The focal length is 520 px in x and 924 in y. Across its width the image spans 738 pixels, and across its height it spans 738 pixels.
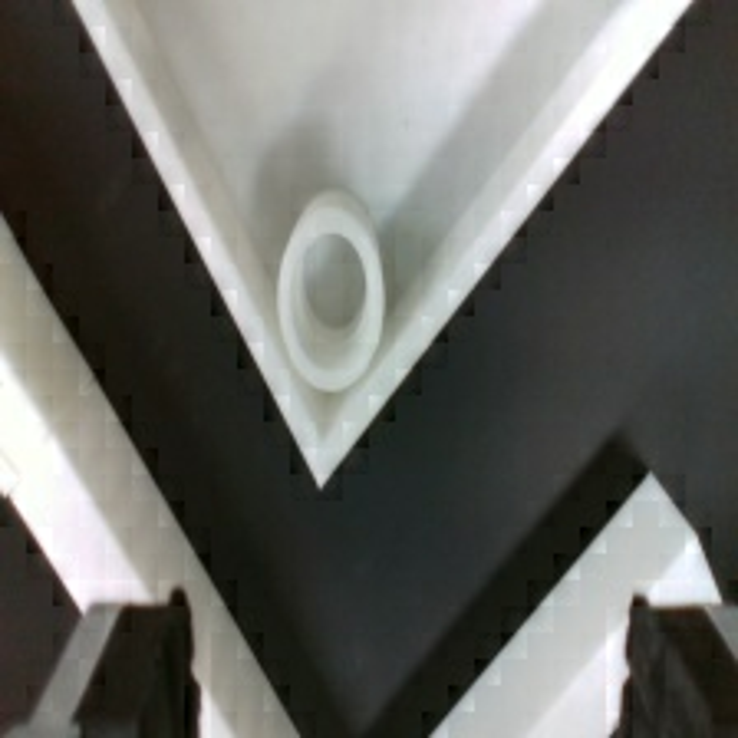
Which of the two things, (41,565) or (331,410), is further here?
(41,565)

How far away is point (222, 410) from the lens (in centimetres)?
19.2

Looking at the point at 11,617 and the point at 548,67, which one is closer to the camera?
the point at 548,67

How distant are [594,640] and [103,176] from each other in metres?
0.191

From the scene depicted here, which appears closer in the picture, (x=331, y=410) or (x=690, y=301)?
(x=331, y=410)

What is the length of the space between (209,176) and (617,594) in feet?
0.530

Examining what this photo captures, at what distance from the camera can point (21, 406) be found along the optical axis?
157 millimetres

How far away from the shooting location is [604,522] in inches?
8.12

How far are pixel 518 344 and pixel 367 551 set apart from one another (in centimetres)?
7.3

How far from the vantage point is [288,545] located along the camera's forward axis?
20.2 cm

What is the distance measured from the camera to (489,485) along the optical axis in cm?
20.1

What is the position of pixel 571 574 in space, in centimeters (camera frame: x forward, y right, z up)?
(20.2, 7.6, -4.6)

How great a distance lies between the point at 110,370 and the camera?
18.8 cm

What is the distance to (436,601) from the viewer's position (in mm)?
208

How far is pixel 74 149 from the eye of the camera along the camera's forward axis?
0.573ft

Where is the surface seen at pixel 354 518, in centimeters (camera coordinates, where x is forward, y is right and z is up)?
(20.1, -0.8, -3.4)

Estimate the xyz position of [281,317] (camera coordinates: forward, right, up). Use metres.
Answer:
(0.161, -0.029, 0.008)

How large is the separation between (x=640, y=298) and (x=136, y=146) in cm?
18.0

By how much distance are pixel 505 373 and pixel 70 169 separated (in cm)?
15.7

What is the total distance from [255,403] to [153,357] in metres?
0.037

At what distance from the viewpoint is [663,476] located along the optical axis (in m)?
0.204
